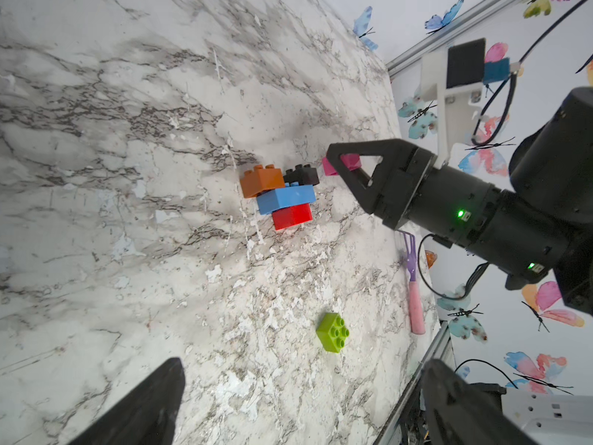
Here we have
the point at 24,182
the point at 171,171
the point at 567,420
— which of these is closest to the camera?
the point at 24,182

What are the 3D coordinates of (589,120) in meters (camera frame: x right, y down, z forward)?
(0.138, -0.045, 0.115)

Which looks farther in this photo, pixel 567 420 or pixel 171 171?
pixel 567 420

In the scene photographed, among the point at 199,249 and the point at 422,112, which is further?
the point at 422,112

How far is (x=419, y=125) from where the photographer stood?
739 millimetres

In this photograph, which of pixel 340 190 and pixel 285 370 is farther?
pixel 340 190

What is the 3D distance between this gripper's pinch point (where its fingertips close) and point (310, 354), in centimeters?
21.8

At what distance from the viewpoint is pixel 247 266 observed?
0.25 m

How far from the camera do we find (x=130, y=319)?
6.77 inches

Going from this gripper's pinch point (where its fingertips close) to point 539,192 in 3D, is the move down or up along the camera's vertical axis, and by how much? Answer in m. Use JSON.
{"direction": "up", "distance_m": 0.068}

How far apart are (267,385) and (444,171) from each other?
0.790 feet

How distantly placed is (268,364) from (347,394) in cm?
14.9

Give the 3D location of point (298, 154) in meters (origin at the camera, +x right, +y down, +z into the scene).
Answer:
(0.003, -0.086, 0.342)

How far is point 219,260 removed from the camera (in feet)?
0.75

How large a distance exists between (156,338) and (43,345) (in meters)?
0.06

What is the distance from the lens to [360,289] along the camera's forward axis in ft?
1.30

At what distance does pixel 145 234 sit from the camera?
188 mm

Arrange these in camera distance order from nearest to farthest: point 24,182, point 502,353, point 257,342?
point 24,182 → point 257,342 → point 502,353

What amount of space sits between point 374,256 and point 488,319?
0.47 meters

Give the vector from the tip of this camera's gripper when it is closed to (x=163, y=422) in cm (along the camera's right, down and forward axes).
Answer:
(-4.7, 1.1, -1.1)

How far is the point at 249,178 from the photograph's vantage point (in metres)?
0.25

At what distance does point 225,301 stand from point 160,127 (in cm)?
15.0

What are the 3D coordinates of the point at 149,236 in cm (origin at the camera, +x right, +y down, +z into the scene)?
(-11.0, 1.0, 19.0)

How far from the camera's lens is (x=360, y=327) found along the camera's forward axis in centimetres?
37.7

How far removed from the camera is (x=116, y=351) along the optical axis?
0.16 meters

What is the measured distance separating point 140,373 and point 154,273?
0.06m

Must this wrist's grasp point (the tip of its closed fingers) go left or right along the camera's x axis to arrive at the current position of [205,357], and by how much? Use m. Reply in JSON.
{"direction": "left", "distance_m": 0.076}
